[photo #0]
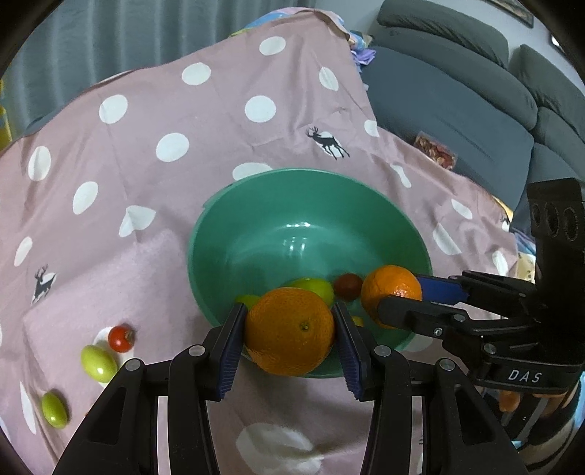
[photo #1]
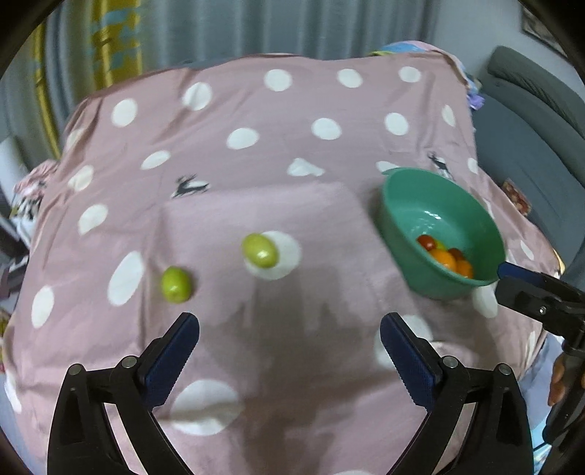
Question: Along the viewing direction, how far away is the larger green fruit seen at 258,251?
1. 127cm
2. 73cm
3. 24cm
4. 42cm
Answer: 3. 24cm

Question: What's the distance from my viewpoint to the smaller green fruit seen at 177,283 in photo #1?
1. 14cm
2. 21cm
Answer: 2. 21cm

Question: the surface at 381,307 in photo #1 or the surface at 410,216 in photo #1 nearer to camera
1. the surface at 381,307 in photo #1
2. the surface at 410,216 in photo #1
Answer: 1. the surface at 381,307 in photo #1

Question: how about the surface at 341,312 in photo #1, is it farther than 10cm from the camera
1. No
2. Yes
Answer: 2. Yes

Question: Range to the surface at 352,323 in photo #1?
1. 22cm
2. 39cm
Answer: 1. 22cm

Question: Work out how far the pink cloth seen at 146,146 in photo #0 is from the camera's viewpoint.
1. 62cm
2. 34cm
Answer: 2. 34cm

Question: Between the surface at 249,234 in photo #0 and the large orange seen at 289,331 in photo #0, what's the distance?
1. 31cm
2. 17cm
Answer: 2. 17cm

